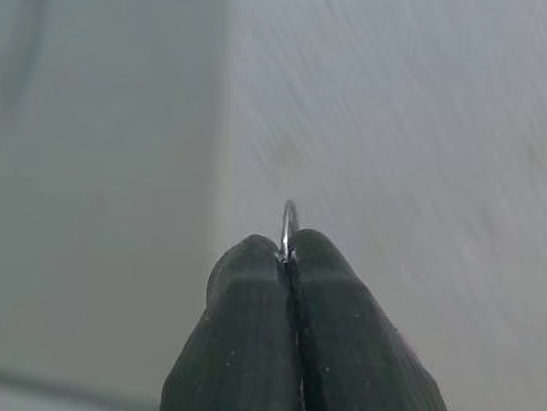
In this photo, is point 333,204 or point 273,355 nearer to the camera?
point 273,355

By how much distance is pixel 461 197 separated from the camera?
16.1 cm

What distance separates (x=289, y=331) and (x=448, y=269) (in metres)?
0.111

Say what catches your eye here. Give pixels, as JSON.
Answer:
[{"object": "thin ring", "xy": [289, 229]}]

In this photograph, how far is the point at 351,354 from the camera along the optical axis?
64mm

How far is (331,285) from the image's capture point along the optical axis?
2.96 inches

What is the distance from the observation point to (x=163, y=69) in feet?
0.541

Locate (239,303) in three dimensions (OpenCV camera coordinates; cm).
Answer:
(-0.5, 1.3, 7.1)

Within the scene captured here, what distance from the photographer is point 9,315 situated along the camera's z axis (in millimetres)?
195

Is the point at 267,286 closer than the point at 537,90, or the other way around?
the point at 267,286

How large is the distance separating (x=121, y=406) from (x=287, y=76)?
13.9 cm

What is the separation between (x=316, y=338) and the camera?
0.067 meters

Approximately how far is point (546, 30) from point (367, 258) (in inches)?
3.18

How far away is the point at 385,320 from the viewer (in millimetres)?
72

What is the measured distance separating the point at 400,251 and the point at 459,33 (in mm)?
66

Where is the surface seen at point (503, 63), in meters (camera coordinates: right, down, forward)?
(0.064, -0.039, 0.152)

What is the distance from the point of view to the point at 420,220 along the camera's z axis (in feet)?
0.541
